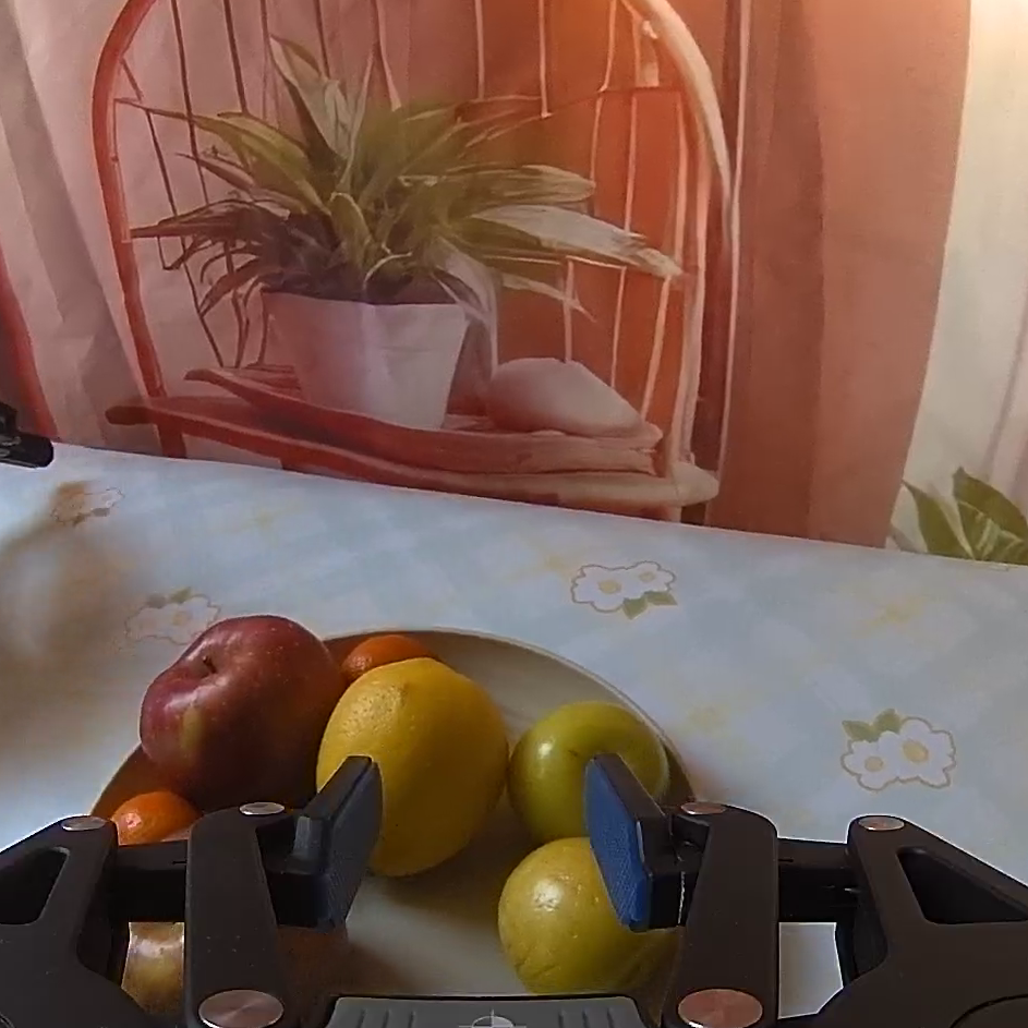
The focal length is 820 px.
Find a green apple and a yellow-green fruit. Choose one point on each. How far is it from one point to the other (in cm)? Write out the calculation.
Green apple: pixel (547, 771), depth ≈ 22.4 cm
Yellow-green fruit: pixel (432, 732), depth ≈ 21.8 cm
Gap in the image plane ≈ 3.4 cm
Depth gap = 22.4 - 21.8 = 0.6 cm
Distance = √(gap in the image plane² + depth gap²) = √(3.4² + 0.6²) = 3.5 cm
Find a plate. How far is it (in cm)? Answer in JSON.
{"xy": [420, 933], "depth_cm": 22.8}
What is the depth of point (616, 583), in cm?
35.1
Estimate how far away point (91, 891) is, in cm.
7.4
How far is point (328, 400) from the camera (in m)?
0.524
